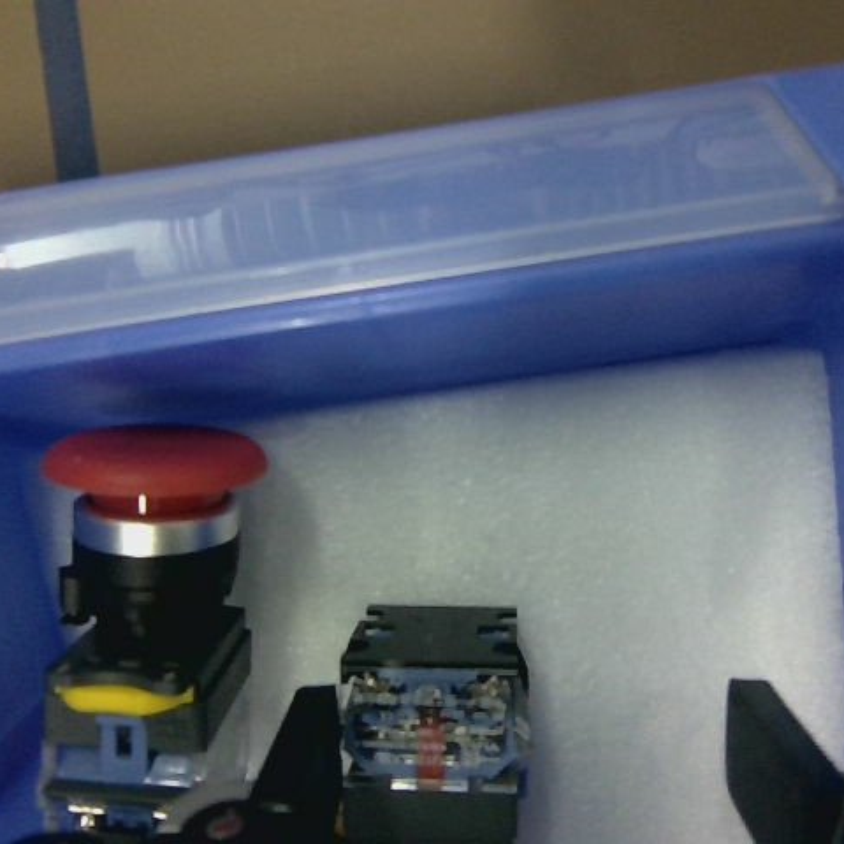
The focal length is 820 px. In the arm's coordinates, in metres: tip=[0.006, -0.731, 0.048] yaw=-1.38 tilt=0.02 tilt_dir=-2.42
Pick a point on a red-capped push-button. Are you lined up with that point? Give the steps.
Red-capped push-button: pixel (152, 510)
Where the gripper would land: (528, 717)
Gap right in the image ≈ -0.068 m
Gap up in the image ≈ 0.045 m
Image right, in the arm's axes = (cos(yaw), sin(yaw)) = (cos(-1.38), sin(-1.38)) = (0.190, -0.982)
Image up, in the arm's axes = (-sin(yaw), cos(yaw)) = (0.982, 0.190)
Move = gap right × image right + gap up × image up = -0.068 × (0.190, -0.982) + 0.045 × (0.982, 0.190) = (0.031, 0.075) m
Goal = tip + move = (0.006, -0.731) + (0.031, 0.075) = (0.037, -0.656) m
Distance to move = √(0.031² + 0.075²) = 0.081 m
Lined up (within 0.02 m)? 0.081 ≥ 0.02, so no
